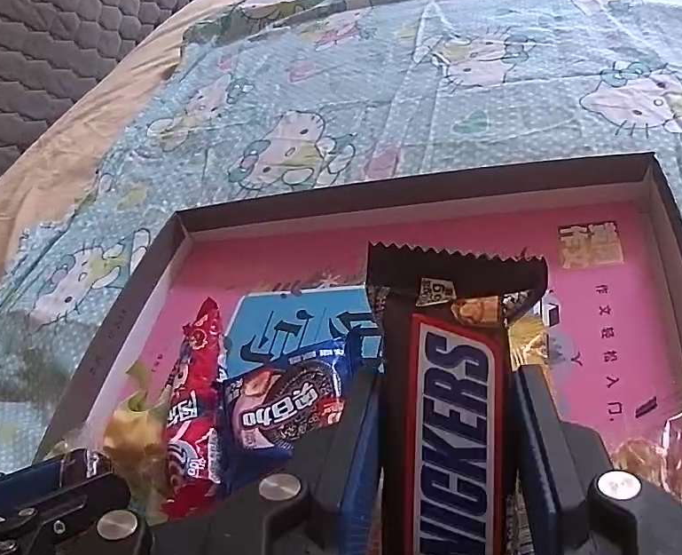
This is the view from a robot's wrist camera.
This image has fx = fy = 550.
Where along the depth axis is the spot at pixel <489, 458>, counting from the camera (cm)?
9.8 centimeters

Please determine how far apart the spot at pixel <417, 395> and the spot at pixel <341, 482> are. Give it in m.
0.026 meters

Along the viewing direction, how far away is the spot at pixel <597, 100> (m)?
0.338 meters

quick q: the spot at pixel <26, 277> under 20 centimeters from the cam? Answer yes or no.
No

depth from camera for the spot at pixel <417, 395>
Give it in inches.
4.1 inches

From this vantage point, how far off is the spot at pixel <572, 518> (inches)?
2.8 inches

